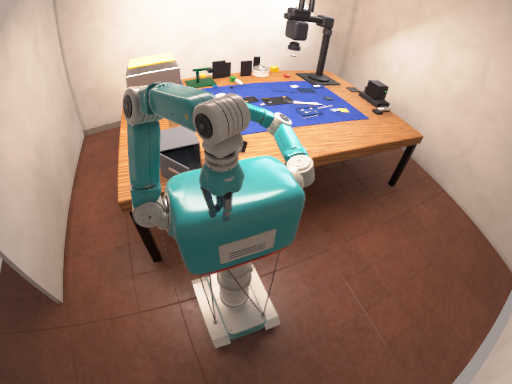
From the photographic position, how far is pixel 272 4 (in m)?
2.665

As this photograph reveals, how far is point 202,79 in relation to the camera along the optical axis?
2423 millimetres

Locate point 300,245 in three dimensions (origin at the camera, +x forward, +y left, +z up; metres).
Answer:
(1.947, -0.362, -0.435)

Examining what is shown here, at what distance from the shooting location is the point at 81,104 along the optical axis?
8.384 ft

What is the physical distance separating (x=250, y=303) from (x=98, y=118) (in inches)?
121.41

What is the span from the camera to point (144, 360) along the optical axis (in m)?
1.202

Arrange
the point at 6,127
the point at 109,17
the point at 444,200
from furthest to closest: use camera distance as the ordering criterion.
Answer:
the point at 444,200, the point at 109,17, the point at 6,127

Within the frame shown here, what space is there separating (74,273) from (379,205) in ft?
9.537

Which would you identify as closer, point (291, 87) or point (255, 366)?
point (255, 366)

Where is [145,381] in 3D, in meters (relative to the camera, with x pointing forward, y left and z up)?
(1.104, 0.688, -1.180)

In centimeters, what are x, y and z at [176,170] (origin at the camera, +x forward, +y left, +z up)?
(122.0, 41.0, 11.1)

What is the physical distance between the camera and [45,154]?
5.291 feet

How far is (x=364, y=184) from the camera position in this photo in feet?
8.349

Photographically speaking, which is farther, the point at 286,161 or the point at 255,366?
the point at 255,366

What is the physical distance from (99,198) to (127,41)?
74.93 inches

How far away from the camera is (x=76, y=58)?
2128mm

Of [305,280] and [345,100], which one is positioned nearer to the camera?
[305,280]

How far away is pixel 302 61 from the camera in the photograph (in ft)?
11.490

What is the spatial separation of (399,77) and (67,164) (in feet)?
14.339

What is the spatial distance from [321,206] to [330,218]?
15.5cm

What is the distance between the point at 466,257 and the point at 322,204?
1.767 metres

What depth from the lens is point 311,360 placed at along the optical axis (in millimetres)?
1306

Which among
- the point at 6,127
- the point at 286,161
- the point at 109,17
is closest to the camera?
the point at 286,161
